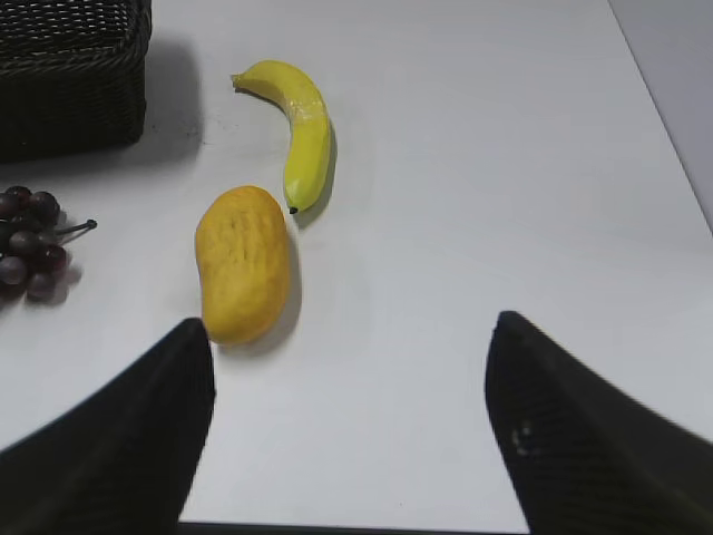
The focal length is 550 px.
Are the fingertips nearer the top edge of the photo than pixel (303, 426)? Yep
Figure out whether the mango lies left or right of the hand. left
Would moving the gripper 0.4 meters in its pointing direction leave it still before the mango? Nope
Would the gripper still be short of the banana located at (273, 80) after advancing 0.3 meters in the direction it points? Yep
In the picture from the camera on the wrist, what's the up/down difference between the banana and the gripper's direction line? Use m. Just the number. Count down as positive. -0.007
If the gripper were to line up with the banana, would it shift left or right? left
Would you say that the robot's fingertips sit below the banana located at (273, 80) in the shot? Yep
